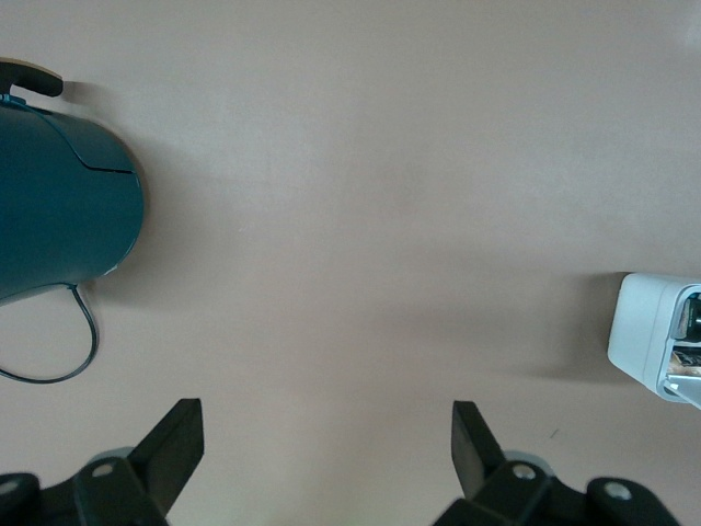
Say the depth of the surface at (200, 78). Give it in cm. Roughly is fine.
57 cm
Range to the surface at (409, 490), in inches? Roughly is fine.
27 in
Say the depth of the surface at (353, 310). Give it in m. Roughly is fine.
0.63 m
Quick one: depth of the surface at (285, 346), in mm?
636 mm
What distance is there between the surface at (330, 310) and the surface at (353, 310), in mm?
34 mm
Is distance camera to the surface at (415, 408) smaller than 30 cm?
no
